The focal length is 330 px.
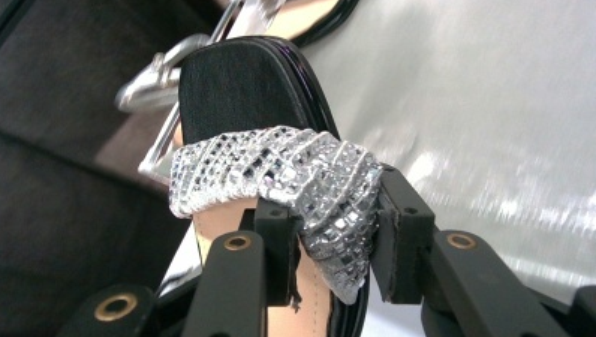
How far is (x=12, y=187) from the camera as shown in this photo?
1015mm

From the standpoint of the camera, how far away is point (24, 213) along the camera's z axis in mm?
1048

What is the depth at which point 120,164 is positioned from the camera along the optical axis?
3.984 ft

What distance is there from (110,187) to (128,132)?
216mm

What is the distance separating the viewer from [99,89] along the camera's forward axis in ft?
3.64

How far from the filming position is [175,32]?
1.23 meters

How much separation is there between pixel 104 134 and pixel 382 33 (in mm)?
1181

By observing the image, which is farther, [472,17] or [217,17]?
[217,17]

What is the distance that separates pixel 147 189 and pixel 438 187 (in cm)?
131.2

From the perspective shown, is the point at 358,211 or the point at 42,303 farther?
the point at 42,303

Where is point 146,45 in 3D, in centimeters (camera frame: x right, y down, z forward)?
(-54.5, -44.1, 116.9)

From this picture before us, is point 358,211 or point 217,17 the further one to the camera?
point 217,17

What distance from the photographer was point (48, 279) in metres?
1.13

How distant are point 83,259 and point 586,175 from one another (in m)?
1.42

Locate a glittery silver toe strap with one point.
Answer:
[283, 177]

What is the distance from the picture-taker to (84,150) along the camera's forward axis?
112.6cm

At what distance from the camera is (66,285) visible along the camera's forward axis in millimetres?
1165

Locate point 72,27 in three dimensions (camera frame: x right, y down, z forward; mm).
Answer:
(-701, -439, 1013)
